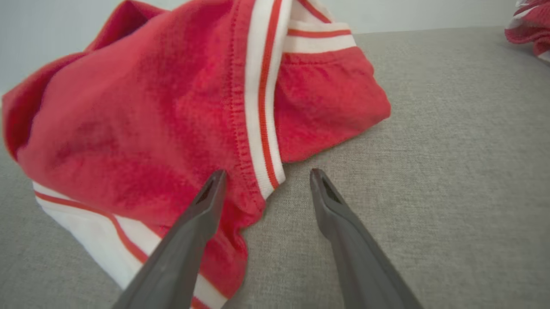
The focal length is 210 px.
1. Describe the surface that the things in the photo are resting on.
They are resting on a plain, flat grey surface.
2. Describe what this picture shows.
Two dark gripper fingers reach toward a crumpled red cloth item with white and red striped bands, with part of another red and white item at the upper right edge.
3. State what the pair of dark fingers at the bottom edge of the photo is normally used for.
They are normally used for gripping and picking up objects.
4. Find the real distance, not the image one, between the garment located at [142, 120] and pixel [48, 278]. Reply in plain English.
Straight line: 0.134 m.
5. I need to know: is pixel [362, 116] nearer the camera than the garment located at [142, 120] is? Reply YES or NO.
NO
